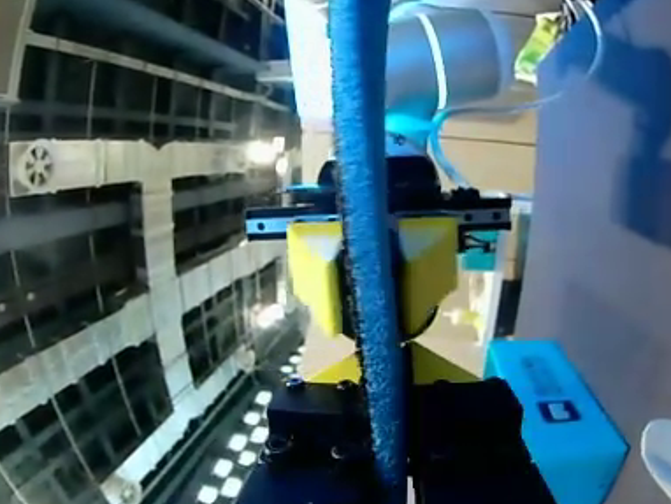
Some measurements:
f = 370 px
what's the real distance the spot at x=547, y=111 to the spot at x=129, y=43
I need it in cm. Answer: 574.4 cm
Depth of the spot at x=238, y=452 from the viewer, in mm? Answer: 5768 mm
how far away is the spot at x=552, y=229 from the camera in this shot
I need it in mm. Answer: 709 mm
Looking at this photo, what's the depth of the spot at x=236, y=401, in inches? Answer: 280.1 in
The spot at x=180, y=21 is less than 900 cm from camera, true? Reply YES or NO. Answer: YES
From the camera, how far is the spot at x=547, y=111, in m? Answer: 0.744 m
